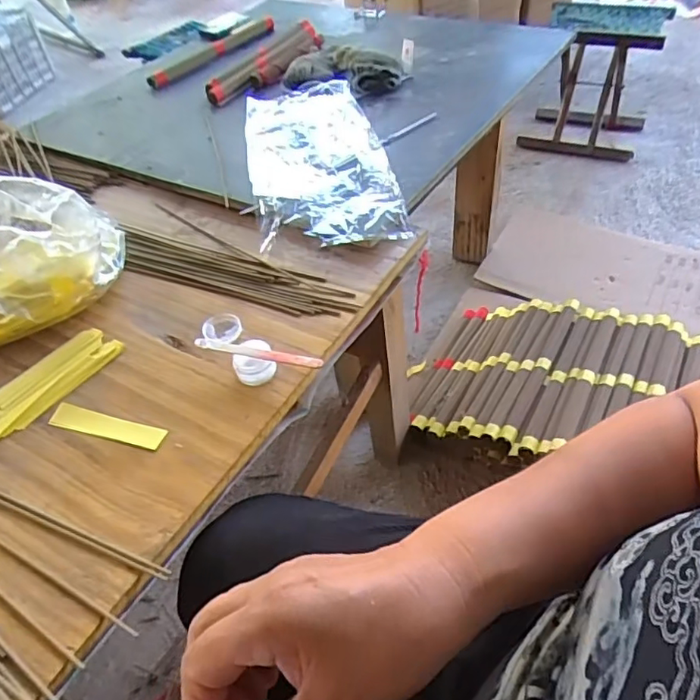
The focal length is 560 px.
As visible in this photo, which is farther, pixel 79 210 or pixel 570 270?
pixel 570 270

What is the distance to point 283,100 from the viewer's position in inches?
33.11

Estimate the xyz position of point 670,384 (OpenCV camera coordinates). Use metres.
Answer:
(0.451, 0.049, 0.793)

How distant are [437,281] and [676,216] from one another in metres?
0.592

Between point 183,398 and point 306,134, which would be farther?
point 306,134

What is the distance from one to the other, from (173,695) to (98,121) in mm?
856

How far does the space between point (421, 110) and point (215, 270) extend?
0.399m

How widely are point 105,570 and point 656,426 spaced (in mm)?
369

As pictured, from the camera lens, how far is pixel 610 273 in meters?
1.152

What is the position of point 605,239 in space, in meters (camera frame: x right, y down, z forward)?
(0.561, -0.243, 1.234)

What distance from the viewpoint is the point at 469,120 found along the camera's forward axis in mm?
763

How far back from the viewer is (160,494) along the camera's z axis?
438mm

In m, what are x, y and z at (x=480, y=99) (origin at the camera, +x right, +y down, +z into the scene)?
(0.189, -0.362, 0.813)

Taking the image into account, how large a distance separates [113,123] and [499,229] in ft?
2.715

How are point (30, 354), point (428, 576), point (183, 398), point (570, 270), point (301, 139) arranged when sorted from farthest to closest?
point (570, 270) > point (301, 139) > point (30, 354) > point (183, 398) > point (428, 576)

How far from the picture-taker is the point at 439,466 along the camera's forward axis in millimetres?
918

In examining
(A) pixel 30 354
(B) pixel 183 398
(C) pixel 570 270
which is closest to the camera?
(B) pixel 183 398

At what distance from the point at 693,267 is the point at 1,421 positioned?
1.222m

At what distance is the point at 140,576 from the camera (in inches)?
15.50

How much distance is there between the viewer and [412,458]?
91.9cm

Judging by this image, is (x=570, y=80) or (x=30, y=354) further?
(x=570, y=80)

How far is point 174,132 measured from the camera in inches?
33.04

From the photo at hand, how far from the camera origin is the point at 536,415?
0.801 meters
